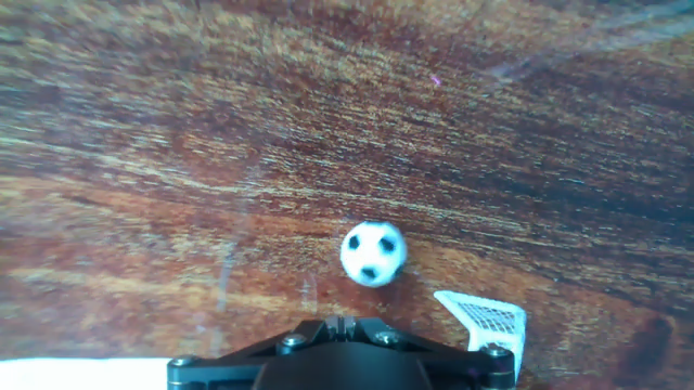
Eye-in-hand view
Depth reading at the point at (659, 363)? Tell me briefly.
31.5 centimetres or so.

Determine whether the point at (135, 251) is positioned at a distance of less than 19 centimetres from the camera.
no

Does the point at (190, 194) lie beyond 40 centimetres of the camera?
no

